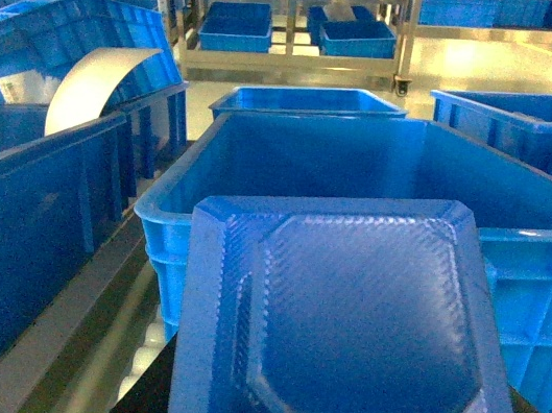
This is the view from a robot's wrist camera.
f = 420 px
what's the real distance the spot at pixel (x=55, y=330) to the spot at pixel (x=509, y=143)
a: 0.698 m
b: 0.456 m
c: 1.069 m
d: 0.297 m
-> a
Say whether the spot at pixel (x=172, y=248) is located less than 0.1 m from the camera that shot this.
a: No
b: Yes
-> a
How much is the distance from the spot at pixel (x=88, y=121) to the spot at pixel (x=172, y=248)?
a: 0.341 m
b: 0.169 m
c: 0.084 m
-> a
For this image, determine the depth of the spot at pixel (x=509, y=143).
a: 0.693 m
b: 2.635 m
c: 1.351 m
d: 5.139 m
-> a
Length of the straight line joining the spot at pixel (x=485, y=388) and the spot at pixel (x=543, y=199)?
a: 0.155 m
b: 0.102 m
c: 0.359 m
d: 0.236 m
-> c
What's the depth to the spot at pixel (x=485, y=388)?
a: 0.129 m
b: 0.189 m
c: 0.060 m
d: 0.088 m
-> c
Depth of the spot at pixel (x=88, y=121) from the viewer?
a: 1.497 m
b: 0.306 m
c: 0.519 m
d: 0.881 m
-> c
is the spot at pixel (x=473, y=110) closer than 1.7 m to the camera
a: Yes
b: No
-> a
